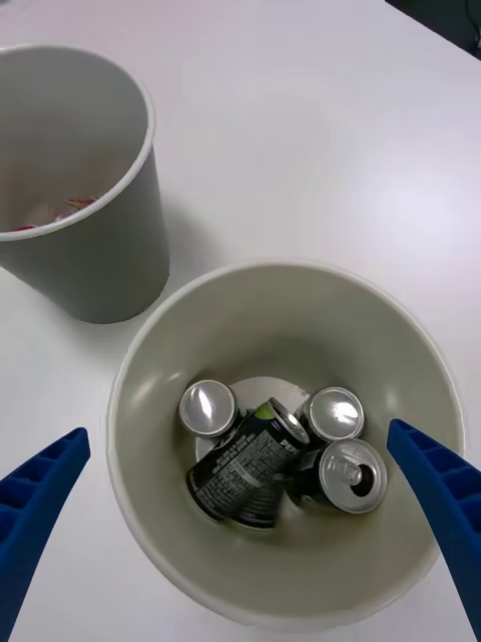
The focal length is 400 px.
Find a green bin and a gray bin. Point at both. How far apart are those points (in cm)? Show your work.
Green bin: pixel (161, 341), depth: about 26.8 cm
Gray bin: pixel (110, 250), depth: about 33.8 cm
Difference across the image: about 9.5 cm
Depth difference = 33.8 - 26.8 = 7.0 cm
Total distance = sqrt(difference across the image^2 + depth difference^2) = sqrt(9.5^2 + 7.0^2) = 11.8 cm
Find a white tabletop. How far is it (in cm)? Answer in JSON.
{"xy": [330, 129], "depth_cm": 60.1}
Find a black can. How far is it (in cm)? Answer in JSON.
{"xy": [242, 466], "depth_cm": 32.1}
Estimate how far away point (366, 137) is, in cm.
59.6
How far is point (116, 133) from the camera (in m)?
0.384
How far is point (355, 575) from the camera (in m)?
0.225
